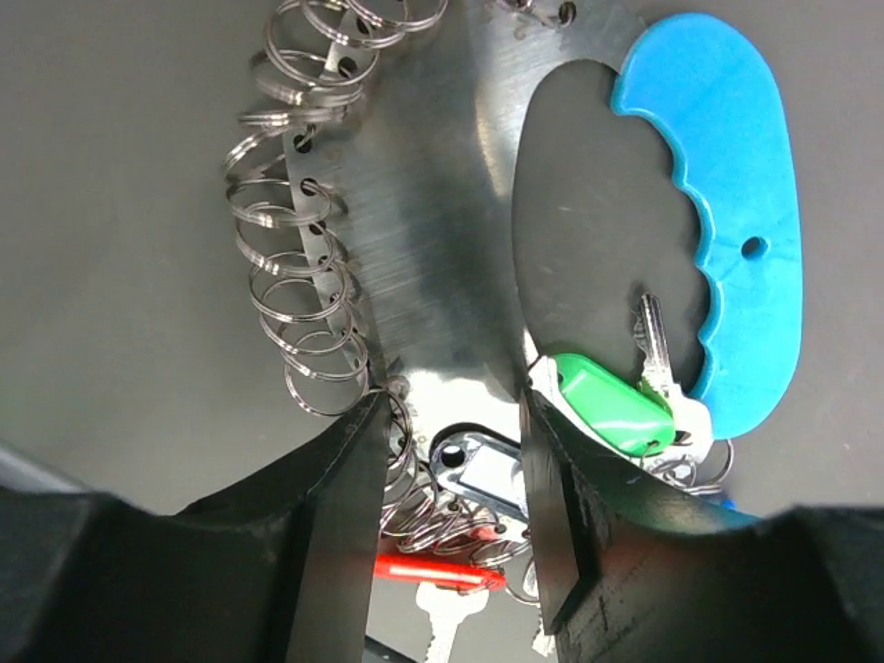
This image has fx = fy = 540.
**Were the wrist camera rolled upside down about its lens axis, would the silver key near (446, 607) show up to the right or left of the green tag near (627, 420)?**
right

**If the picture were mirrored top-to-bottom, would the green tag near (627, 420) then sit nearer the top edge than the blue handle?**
yes

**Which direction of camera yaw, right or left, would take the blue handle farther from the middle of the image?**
left

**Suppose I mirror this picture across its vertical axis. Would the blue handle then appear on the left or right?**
left

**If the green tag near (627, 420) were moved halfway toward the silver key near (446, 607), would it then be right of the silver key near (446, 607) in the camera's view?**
yes

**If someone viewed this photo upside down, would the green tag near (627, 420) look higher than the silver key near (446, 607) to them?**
no

